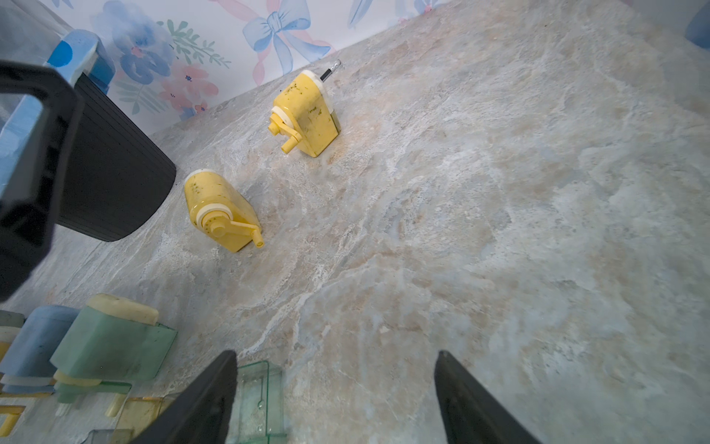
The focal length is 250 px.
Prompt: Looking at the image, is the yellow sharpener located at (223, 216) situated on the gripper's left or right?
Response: left

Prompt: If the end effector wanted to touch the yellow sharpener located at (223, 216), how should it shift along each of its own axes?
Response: left 12.4 cm / down 2.4 cm / forward 17.3 cm

